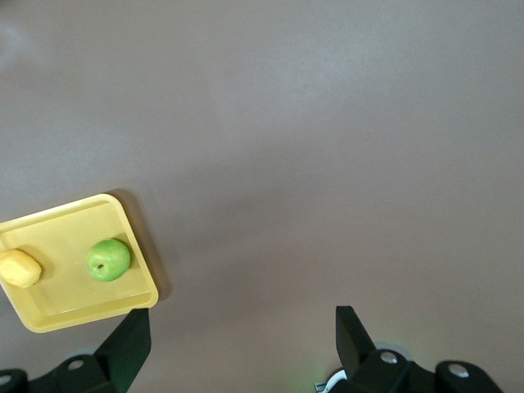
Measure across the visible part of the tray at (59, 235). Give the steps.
Physical span ≈ 26.3 cm
Opposite edges: (55, 207), (88, 321)
Span in the image = sqrt((88 - 55)^2 + (321 - 207)^2) = 119 px
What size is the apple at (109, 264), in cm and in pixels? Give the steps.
Physical span ≈ 8.1 cm
Opposite edges: (109, 239), (109, 281)
Span in the image = 281 - 239 = 42 px
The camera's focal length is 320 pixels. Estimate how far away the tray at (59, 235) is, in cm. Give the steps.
Distance from the camera = focal length * physical span / span in the image = 320 * 26.3 / 119 = 70.7 cm
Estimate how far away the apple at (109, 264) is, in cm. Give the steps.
Distance from the camera = focal length * physical span / span in the image = 320 * 8.1 / 42 = 61.7 cm
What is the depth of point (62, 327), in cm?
70.7
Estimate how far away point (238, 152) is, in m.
0.603
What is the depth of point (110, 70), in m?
0.578
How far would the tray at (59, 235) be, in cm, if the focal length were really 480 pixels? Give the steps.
Distance from the camera = focal length * physical span / span in the image = 480 * 26.3 / 119 = 106.1 cm
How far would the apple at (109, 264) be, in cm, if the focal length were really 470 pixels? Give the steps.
Distance from the camera = focal length * physical span / span in the image = 470 * 8.1 / 42 = 90.6 cm
